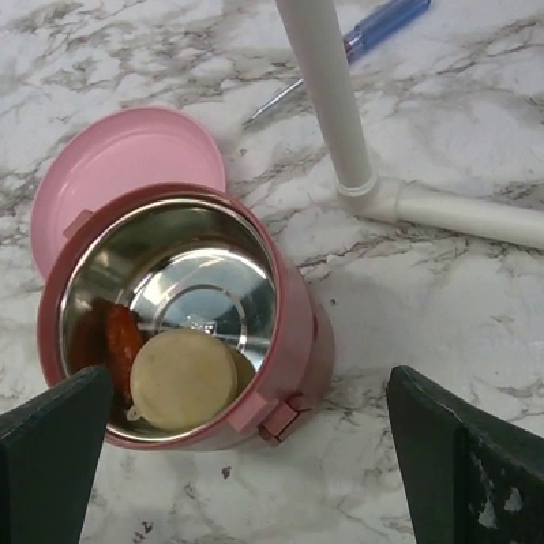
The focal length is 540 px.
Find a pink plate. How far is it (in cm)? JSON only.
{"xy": [141, 147], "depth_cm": 51.2}
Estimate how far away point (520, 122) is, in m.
0.413
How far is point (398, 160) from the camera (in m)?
0.436
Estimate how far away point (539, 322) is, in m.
0.373
